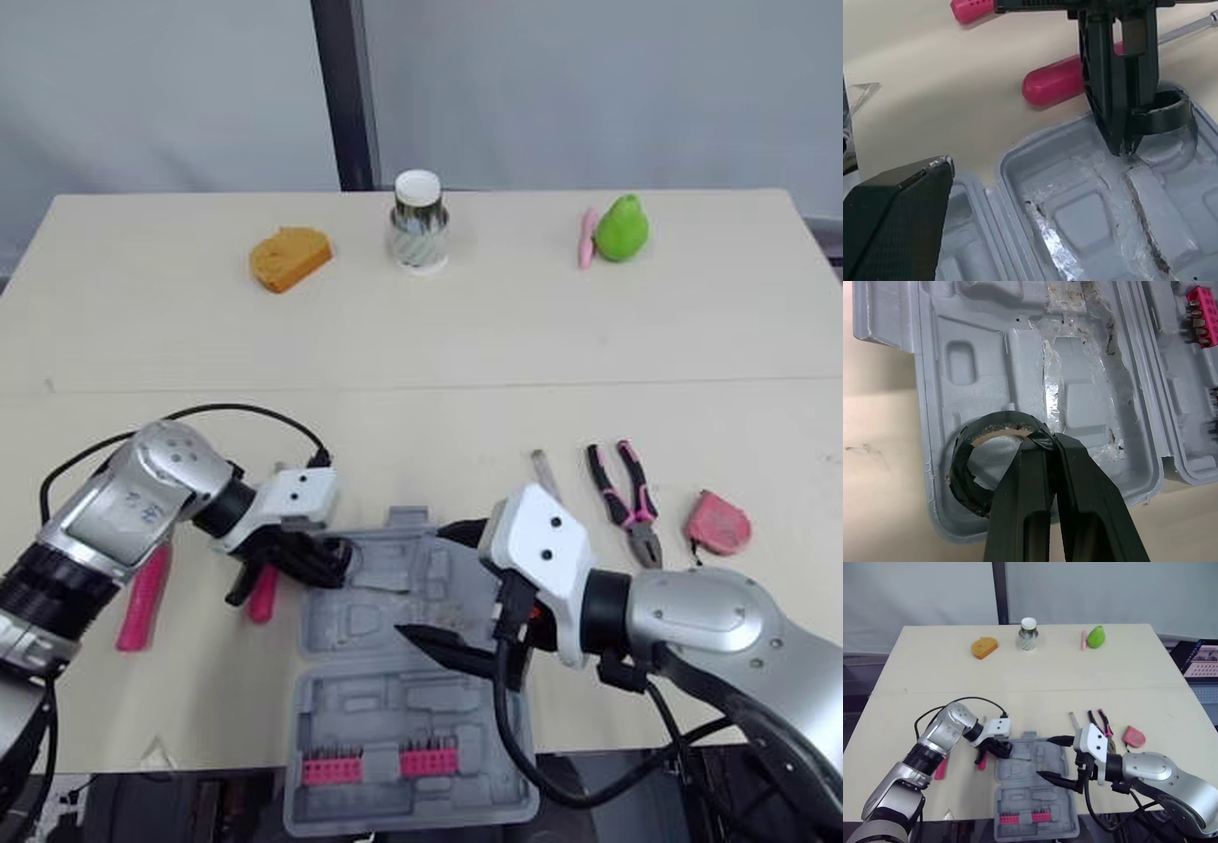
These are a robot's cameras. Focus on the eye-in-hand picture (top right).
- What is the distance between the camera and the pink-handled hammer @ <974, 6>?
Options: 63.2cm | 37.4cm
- 37.4cm
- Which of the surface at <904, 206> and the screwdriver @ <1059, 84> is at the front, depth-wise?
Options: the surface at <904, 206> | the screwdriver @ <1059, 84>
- the surface at <904, 206>
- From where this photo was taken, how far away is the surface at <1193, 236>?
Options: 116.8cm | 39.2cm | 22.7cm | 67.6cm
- 22.7cm
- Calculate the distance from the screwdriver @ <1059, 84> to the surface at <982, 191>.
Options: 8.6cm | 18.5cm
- 8.6cm
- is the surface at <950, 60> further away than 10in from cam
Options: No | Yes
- Yes
